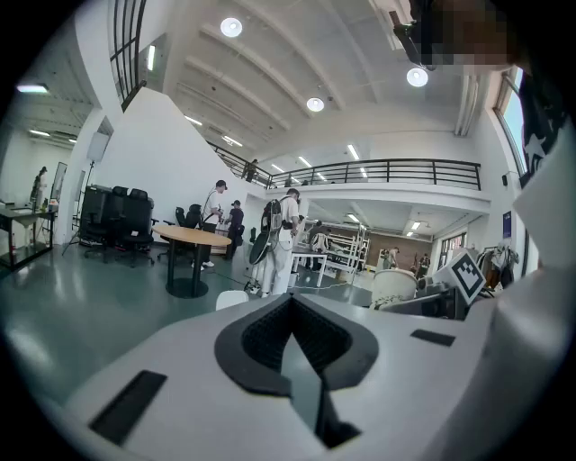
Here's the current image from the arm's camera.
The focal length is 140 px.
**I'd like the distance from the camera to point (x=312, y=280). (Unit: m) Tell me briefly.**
In camera coordinates, point (x=312, y=280) has a depth of 3.04 m.

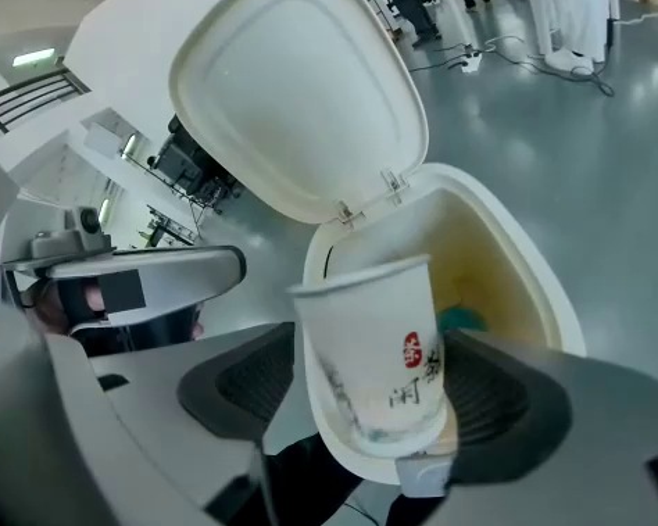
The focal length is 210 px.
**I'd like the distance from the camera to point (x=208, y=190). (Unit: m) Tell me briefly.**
In camera coordinates, point (x=208, y=190) has a depth of 2.49 m.

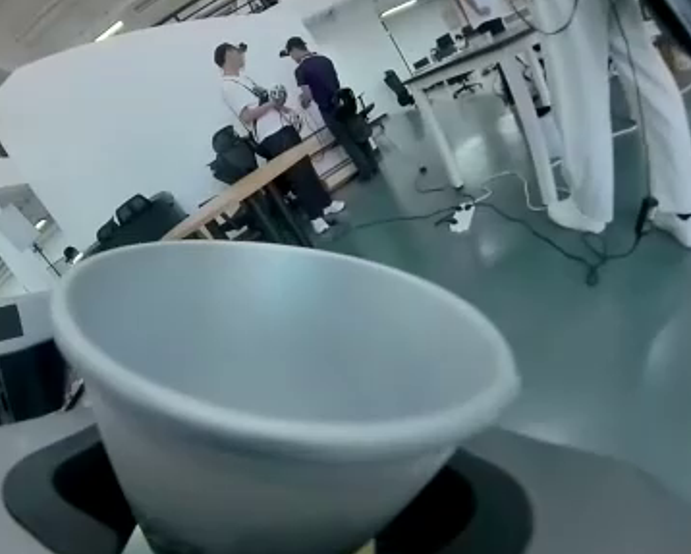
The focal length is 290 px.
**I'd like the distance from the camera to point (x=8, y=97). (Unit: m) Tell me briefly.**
In camera coordinates, point (x=8, y=97) has a depth of 1.57 m.

